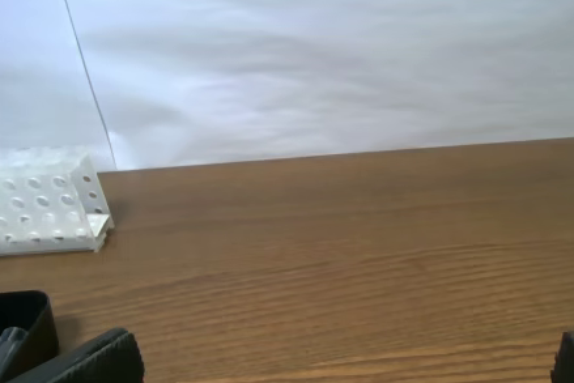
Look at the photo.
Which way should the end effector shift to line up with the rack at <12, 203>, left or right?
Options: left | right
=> left
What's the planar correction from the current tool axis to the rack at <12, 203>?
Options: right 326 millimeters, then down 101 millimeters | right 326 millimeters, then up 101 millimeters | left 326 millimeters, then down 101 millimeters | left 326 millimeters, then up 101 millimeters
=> left 326 millimeters, then down 101 millimeters
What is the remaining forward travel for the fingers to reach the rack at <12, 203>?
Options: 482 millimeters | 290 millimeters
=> 290 millimeters
